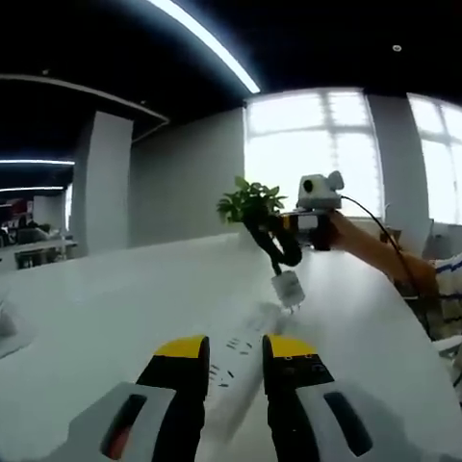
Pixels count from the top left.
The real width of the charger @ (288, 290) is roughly 3.9 centimetres.
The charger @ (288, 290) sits 28.4 centimetres from the camera.
